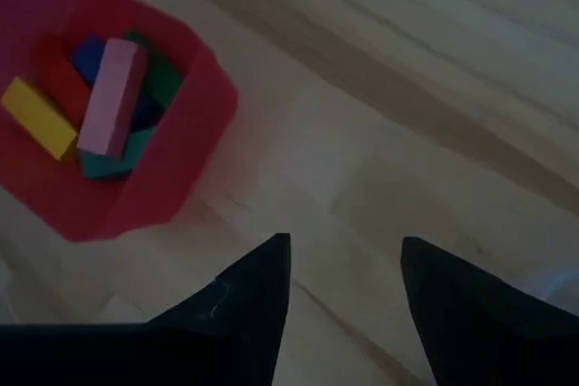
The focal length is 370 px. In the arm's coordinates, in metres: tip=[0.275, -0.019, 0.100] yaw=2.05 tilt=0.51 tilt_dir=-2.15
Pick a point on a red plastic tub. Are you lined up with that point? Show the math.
Red plastic tub: at (6, 10)
Spot straight below the gripper: (384, 231)
Offset right in the image ≈ -0.251 m
Offset up in the image ≈ 0.148 m
Image right, in the arm's axes = (cos(yaw), sin(yaw)) = (cos(2.05), sin(2.05)) = (-0.461, 0.887)
Image up, in the arm's axes = (-sin(yaw), cos(yaw)) = (-0.887, -0.461)
Move = offset right · image right + offset up · image up = -0.251 · (-0.461, 0.887) + 0.148 · (-0.887, -0.461) = (-0.016, -0.291) m
New position = tip + move = (0.275, -0.019) + (-0.016, -0.291) = (0.259, -0.310) m
Length of the move = √((-0.016)² + (-0.291)²) = 0.291 m
Lined up (within 0.02 m)? 0.291 ≥ 0.02, so no
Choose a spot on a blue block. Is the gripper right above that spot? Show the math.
Blue block: at (86, 59)
Spot straight below the gripper: (384, 231)
Offset right in the image ≈ -0.205 m
Offset up in the image ≈ 0.118 m
Image right, in the arm's axes = (cos(yaw), sin(yaw)) = (cos(2.05), sin(2.05)) = (-0.461, 0.887)
Image up, in the arm's axes = (-sin(yaw), cos(yaw)) = (-0.887, -0.461)
Move = offset right · image right + offset up · image up = -0.205 · (-0.461, 0.887) + 0.118 · (-0.887, -0.461) = (-0.010, -0.236) m
New position = tip + move = (0.275, -0.019) + (-0.010, -0.236) = (0.265, -0.255) m
Length of the move = √((-0.010)² + (-0.236)²) = 0.236 m
Lined up (within 0.02 m)? 0.236 ≥ 0.02, so no
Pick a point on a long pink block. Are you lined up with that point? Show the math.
Long pink block: at (118, 81)
Spot straight below the gripper: (384, 231)
Offset right in the image ≈ -0.162 m
Offset up in the image ≈ 0.093 m
Image right, in the arm's axes = (cos(yaw), sin(yaw)) = (cos(2.05), sin(2.05)) = (-0.461, 0.887)
Image up, in the arm's axes = (-sin(yaw), cos(yaw)) = (-0.887, -0.461)
Move = offset right · image right + offset up · image up = -0.162 · (-0.461, 0.887) + 0.093 · (-0.887, -0.461) = (-0.008, -0.187) m
New position = tip + move = (0.275, -0.019) + (-0.008, -0.187) = (0.267, -0.206) m
Length of the move = √((-0.008)² + (-0.187)²) = 0.187 m
Lined up (within 0.02 m)? 0.187 ≥ 0.02, so no
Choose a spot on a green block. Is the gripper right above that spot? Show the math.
Green block: at (163, 78)
Spot straight below the gripper: (384, 231)
Offset right in the image ≈ -0.141 m
Offset up in the image ≈ 0.099 m
Image right, in the arm's axes = (cos(yaw), sin(yaw)) = (cos(2.05), sin(2.05)) = (-0.461, 0.887)
Image up, in the arm's axes = (-sin(yaw), cos(yaw)) = (-0.887, -0.461)
Move = offset right · image right + offset up · image up = -0.141 · (-0.461, 0.887) + 0.099 · (-0.887, -0.461) = (-0.023, -0.171) m
New position = tip + move = (0.275, -0.019) + (-0.023, -0.171) = (0.252, -0.190) m
Length of the move = √((-0.023)² + (-0.171)²) = 0.173 m
Lined up (within 0.02 m)? 0.173 ≥ 0.02, so no
